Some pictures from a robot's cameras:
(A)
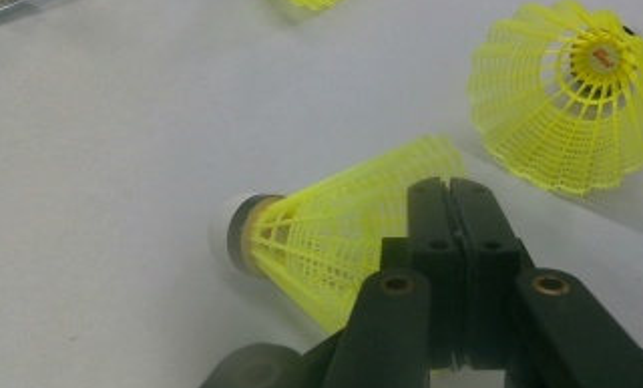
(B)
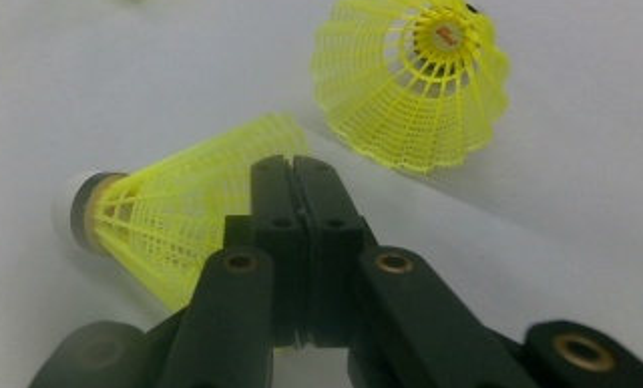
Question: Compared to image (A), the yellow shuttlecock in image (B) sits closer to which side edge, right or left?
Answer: left

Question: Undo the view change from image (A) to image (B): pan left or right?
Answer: left

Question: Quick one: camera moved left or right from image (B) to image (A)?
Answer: left

